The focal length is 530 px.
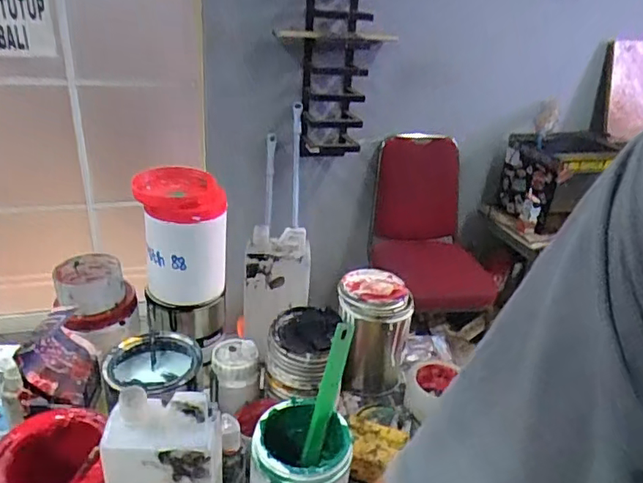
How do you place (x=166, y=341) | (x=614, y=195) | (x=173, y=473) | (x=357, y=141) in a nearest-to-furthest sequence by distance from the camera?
(x=614, y=195) → (x=173, y=473) → (x=166, y=341) → (x=357, y=141)

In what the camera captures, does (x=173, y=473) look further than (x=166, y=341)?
No

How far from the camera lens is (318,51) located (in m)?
1.916

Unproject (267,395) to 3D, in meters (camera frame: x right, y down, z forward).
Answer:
(-0.074, 0.211, 0.731)

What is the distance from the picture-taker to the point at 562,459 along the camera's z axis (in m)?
0.258

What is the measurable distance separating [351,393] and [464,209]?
1.517 m

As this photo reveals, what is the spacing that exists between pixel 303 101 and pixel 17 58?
3.035ft

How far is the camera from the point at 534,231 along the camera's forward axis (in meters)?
2.066

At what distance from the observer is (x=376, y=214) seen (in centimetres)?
234.7

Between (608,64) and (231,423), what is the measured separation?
236.7cm

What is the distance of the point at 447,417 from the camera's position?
300 millimetres

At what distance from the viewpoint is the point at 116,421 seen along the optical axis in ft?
1.461

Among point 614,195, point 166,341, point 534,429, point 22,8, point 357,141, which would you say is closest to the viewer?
point 614,195

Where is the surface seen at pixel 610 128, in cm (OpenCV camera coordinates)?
(127.8, -49.9, 235.7)

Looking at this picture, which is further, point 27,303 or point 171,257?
point 27,303

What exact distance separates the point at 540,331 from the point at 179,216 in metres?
0.478

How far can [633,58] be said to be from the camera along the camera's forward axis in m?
2.308

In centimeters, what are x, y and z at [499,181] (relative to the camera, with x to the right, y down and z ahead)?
(74.1, -25.0, 221.3)

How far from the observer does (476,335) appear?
2.346 m

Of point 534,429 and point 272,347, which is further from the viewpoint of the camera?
point 272,347

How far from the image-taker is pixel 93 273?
28.75 inches

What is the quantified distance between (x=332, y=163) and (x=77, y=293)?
4.836 feet

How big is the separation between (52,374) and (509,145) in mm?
2027
